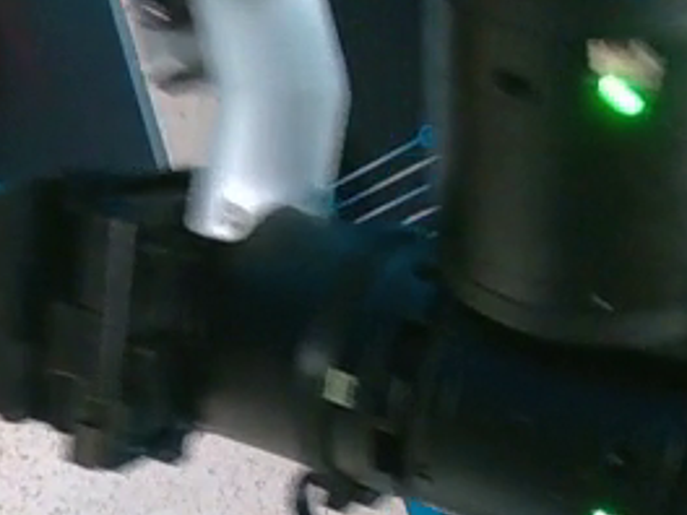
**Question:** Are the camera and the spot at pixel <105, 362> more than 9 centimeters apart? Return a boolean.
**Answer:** True

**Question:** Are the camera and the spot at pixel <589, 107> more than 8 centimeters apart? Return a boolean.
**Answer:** True

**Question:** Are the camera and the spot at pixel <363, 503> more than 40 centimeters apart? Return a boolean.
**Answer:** False

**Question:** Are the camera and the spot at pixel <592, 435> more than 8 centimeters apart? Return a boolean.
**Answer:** True

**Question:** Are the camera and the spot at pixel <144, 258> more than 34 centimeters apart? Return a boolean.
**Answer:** False

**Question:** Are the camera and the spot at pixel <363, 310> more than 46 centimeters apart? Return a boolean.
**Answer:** False

